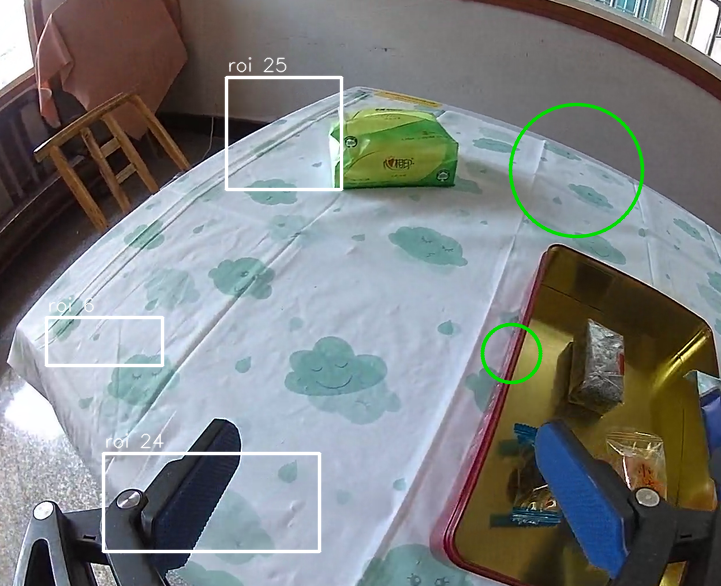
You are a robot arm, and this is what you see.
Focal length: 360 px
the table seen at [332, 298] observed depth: 10.9 inches
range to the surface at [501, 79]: 38.6 inches
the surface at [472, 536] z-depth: 6.3 inches
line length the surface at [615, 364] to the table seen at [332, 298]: 8.5 inches
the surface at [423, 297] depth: 10.9 inches
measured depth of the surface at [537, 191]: 15.2 inches
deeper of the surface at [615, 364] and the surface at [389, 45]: The surface at [389, 45]
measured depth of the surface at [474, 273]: 11.5 inches
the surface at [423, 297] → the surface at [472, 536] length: 7.0 inches
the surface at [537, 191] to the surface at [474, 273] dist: 7.4 inches
